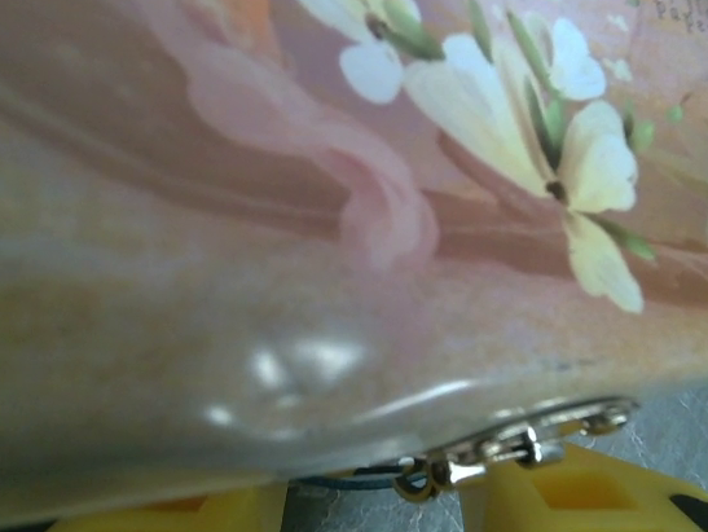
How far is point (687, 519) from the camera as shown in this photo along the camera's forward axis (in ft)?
0.191

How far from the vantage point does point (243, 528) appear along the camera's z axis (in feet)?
0.220

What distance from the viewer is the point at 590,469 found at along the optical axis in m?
0.070

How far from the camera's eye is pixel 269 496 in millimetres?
82

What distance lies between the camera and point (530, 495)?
2.53 inches

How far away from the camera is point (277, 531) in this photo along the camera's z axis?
89 millimetres

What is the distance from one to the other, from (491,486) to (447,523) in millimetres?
59

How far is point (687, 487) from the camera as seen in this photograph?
0.213 ft

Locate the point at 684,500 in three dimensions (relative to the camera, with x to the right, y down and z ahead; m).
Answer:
(0.041, 0.029, 0.062)

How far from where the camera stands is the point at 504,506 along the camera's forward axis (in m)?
0.064

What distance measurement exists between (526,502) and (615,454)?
114mm

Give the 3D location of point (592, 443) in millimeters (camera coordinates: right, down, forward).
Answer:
(72, 53, 152)

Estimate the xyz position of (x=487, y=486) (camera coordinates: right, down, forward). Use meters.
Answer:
(0.019, 0.031, 0.073)

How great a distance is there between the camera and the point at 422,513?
120mm
